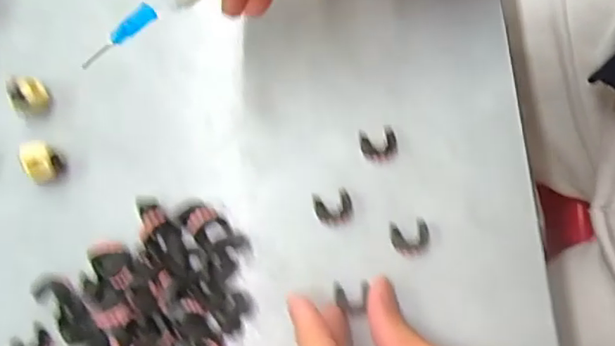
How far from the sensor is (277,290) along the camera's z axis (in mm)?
243

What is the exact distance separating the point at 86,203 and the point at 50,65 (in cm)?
6.9

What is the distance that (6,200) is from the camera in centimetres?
26.3

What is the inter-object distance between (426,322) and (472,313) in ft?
0.07

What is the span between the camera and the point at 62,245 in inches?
10.03

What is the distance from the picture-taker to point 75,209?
0.847ft

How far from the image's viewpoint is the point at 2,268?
0.26m

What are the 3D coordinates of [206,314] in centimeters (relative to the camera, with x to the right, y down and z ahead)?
(-4.2, 5.9, 23.4)

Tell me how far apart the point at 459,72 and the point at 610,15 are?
0.24 m

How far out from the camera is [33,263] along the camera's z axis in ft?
0.84

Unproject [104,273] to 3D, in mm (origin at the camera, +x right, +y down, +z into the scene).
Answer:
(-86, 43, 239)

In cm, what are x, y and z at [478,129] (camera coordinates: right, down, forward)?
(7.5, -1.9, 24.7)

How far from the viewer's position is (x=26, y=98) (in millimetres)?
256

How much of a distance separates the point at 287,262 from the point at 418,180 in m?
0.07

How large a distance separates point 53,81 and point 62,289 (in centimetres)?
9.7

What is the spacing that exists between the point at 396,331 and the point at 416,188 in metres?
0.06

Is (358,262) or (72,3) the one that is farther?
(72,3)

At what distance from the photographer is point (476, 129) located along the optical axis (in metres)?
0.25

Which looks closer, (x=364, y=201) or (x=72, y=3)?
(x=364, y=201)

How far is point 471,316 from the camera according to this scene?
0.23 meters

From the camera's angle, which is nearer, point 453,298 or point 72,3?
point 453,298
